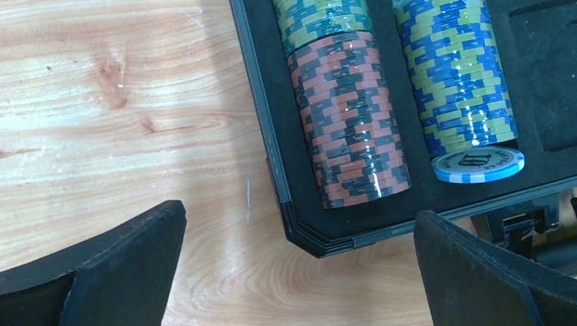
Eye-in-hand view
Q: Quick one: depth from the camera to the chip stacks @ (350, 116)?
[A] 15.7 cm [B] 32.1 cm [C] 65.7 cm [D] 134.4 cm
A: A
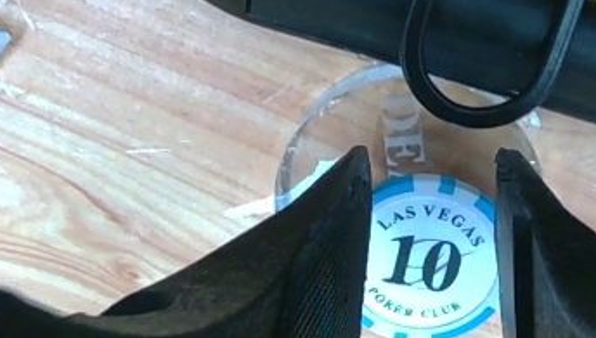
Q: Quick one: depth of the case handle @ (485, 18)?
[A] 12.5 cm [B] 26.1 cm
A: A
